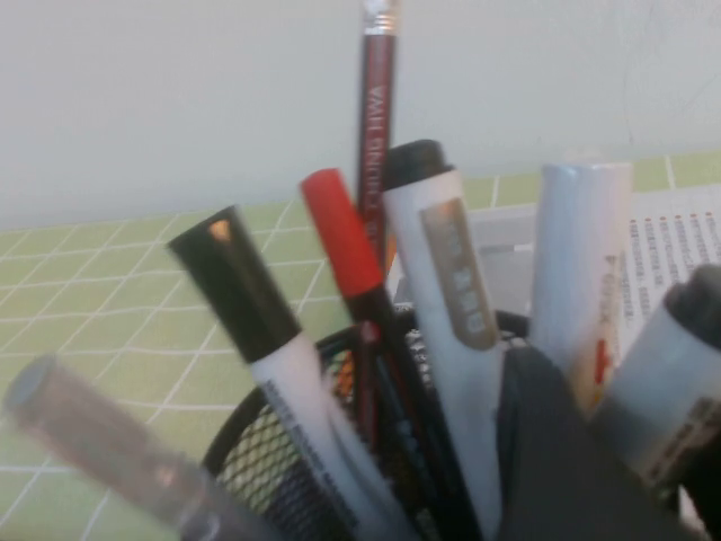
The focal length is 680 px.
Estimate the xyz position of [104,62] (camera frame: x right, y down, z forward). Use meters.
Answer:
(-0.172, -0.150, 0.477)

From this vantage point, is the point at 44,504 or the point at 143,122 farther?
the point at 143,122

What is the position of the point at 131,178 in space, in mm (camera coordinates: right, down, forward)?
(-171, -78, 533)

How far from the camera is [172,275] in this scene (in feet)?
1.434

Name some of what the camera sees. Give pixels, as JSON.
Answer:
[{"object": "white marker", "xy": [445, 306]}]

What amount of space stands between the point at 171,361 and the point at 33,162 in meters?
0.282

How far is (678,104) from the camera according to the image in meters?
0.402

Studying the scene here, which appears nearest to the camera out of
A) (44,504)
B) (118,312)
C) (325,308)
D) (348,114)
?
(44,504)

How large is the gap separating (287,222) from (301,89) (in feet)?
0.290

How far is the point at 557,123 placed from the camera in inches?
16.83

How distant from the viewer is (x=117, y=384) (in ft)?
1.165

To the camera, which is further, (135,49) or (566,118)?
(135,49)

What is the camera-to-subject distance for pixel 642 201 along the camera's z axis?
36.3 centimetres

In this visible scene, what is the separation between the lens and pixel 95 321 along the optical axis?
0.415 meters

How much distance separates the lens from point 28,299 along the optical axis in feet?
1.521

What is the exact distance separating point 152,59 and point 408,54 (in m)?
0.176

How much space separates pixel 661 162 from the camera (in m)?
0.412

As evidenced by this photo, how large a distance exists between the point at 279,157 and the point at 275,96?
45 millimetres
